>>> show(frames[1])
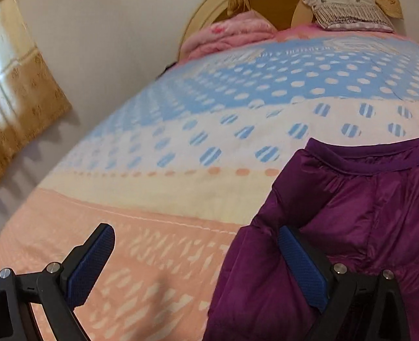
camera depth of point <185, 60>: 113 cm
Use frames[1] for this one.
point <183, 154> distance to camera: 28 cm
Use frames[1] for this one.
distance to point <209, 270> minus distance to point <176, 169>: -12 cm
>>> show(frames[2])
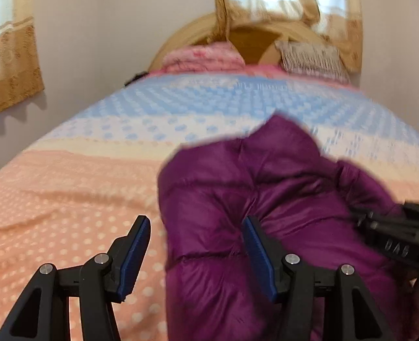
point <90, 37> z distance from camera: 131 cm
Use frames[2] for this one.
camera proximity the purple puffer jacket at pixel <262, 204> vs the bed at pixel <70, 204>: the purple puffer jacket
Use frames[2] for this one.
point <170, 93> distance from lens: 75 cm
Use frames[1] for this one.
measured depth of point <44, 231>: 25 cm
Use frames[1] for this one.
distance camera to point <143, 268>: 16 cm
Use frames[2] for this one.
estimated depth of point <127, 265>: 7 cm
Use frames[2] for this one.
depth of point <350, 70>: 132 cm
